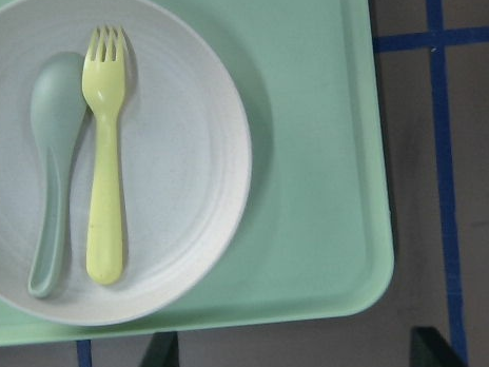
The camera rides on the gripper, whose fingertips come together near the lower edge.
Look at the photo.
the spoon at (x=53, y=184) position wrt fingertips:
14 centimeters left; 4 centimeters up; 15 centimeters forward
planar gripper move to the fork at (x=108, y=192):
11 centimeters left; 3 centimeters up
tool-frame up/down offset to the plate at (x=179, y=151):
6 centimeters up
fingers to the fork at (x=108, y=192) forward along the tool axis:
15 centimeters
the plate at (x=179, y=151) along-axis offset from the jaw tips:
16 centimeters
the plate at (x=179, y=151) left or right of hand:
left
